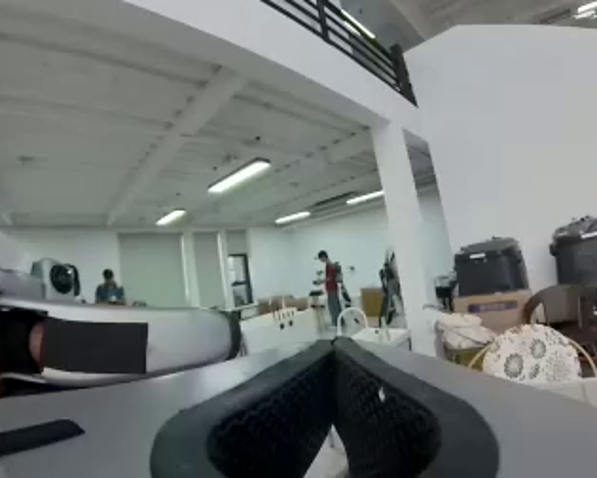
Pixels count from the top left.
**Has point [512, 82] got more than 5.1 meters of space between it and the camera?**
Nope.

**How far away does point [271, 21] sit from the point where this was shot in meters? Reply in plain English.**
Close to 1.52 meters.

**Depth of point [457, 156] from the viewer in meters? Reply in plain English.**
It's roughly 2.78 meters from the lens.

**Along the viewing direction, how far away is point [452, 241] in meters? Reply in plain English.**
The depth is 2.88 meters.

